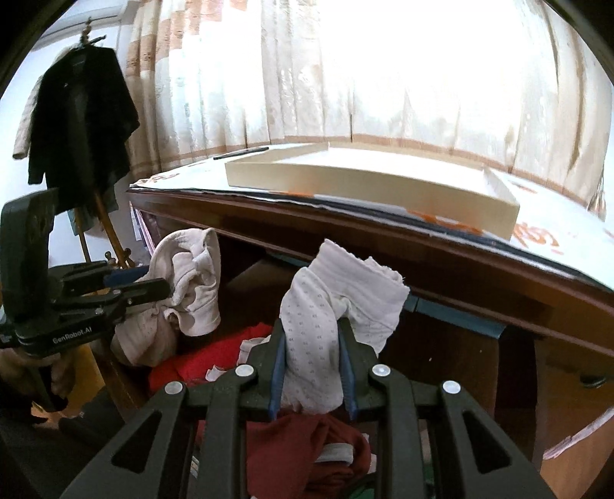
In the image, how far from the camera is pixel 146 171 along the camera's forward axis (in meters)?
1.23

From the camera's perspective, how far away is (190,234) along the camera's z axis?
18.7cm

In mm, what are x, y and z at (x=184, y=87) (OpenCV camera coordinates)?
(-623, -882, 800)

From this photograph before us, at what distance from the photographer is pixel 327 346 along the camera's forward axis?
101mm

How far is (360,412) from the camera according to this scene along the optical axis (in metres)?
0.06

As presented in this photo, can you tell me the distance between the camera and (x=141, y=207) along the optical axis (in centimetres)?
42.1

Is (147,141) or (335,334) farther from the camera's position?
(147,141)

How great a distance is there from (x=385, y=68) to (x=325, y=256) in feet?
2.22

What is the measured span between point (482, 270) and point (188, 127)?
1.28 meters

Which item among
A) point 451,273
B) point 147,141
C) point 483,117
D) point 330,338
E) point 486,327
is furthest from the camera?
point 147,141

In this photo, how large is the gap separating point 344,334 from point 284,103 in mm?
844

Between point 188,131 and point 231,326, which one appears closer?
point 231,326

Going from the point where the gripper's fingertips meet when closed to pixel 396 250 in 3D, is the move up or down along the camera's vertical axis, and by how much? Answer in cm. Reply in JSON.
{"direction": "up", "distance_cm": 4.6}

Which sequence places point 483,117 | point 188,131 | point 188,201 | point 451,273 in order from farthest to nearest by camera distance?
point 188,131, point 483,117, point 188,201, point 451,273

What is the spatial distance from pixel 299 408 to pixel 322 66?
0.81 m

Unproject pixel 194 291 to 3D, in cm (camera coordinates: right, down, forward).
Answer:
(-10.4, 2.4, 19.3)

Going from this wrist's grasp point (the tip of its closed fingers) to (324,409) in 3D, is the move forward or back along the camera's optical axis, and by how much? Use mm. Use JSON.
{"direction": "back", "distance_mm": 26}

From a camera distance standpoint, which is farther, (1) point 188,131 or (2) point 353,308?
(1) point 188,131

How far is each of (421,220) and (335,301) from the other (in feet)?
0.28

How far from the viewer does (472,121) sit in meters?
0.43

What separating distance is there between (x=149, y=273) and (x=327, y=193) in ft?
0.56

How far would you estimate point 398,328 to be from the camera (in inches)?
10.54

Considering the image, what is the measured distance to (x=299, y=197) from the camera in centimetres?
19.2

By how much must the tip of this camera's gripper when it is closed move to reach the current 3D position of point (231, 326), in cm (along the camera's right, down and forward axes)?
(-10.1, 4.2, 15.4)

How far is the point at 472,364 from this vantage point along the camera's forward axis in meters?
0.21

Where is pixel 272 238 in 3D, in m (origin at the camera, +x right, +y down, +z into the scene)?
(-0.036, -0.025, 0.226)

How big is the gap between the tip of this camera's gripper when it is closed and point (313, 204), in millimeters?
99
